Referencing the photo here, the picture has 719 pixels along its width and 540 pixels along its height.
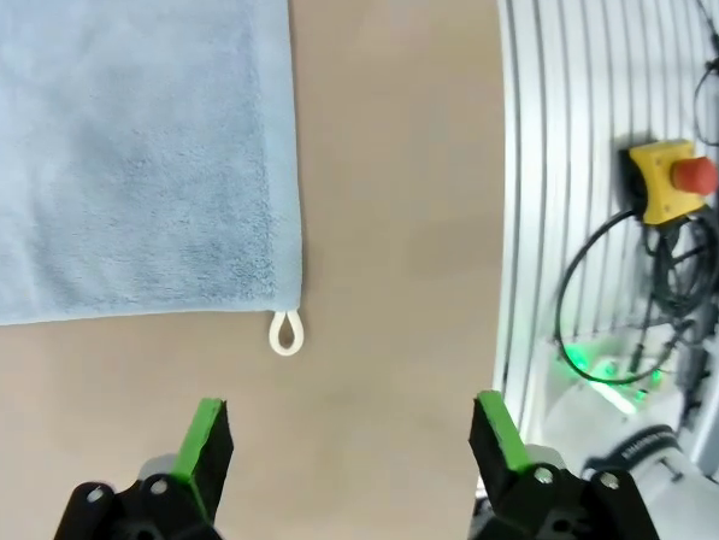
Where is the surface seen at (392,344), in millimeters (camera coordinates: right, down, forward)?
(21, 48, 281)

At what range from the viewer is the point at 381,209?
0.828 ft

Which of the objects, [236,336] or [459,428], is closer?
[236,336]

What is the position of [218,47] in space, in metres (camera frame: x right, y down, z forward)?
(-0.077, -0.123, 0.211)

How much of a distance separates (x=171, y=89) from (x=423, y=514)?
0.38 m

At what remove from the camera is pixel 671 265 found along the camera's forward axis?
16.61 inches

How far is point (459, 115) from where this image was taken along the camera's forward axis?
0.24 m

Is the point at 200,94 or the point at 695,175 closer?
the point at 200,94

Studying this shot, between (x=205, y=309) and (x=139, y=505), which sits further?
(x=205, y=309)

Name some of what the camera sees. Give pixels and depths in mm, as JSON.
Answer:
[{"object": "towel", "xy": [124, 146], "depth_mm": 220}, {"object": "yellow stop button", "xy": [671, 182], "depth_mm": 357}]

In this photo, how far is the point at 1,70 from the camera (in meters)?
0.19

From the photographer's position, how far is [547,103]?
0.38 m

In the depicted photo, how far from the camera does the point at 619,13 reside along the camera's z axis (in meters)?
0.36

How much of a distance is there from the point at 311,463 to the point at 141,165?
0.780ft

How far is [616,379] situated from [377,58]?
0.45 meters

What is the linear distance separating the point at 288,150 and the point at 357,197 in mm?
47

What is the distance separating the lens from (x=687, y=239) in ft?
1.47

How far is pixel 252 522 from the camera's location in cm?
32.1
